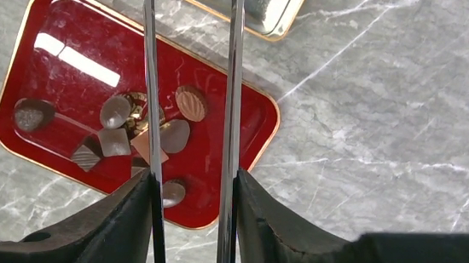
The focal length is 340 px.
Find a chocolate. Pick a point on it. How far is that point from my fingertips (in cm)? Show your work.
Where the fingertips would meet: pixel (193, 176), depth ≈ 14.9 cm
Chocolate: pixel (176, 131), depth ≈ 31.6 cm
Ahead = object depth − fingertip depth = 31.6 − 14.9 = 16.7 cm
Right of the fingertips ≈ -2.3 cm
Down from the fingertips ≈ -2.1 cm
Straight-line distance = √(ahead² + right² + down²) = √(16.7² + (-2.3)² + (-2.1)²) = 17.0 cm
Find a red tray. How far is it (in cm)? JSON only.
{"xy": [60, 17], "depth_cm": 29.2}
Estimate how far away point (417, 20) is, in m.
0.297
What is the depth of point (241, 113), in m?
0.326
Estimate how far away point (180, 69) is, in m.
0.311
